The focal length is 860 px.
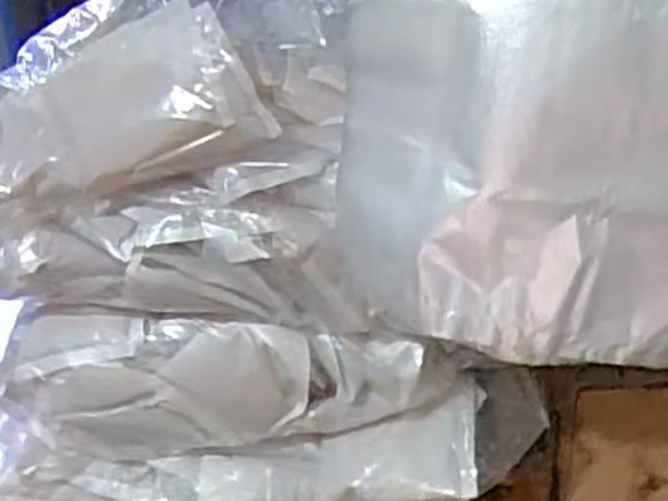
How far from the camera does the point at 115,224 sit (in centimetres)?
51.5

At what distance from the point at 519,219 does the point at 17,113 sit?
31.6 cm

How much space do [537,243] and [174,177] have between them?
211 millimetres

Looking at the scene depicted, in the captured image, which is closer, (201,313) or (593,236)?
(593,236)

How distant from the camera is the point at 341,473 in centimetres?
53.5

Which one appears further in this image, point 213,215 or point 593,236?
point 213,215

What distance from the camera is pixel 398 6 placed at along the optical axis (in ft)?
1.31

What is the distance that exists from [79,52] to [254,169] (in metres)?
0.13

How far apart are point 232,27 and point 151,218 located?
0.12 m

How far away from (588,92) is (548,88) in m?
0.02

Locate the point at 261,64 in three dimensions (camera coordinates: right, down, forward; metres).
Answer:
(-0.041, -0.106, 0.477)

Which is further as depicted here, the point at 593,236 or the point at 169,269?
the point at 169,269

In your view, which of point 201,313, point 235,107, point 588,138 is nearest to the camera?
point 588,138

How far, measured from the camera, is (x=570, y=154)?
0.38 metres

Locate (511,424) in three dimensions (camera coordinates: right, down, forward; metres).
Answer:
(0.100, 0.097, 0.513)

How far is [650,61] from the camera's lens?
1.184ft

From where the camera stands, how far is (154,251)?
50.3 cm

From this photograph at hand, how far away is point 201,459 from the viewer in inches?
22.47

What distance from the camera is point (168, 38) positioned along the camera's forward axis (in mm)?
480

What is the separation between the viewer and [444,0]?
38.5 centimetres

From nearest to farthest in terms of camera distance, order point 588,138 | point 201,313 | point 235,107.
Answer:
1. point 588,138
2. point 235,107
3. point 201,313

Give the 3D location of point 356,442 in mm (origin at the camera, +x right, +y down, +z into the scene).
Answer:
(13, 116, 548)
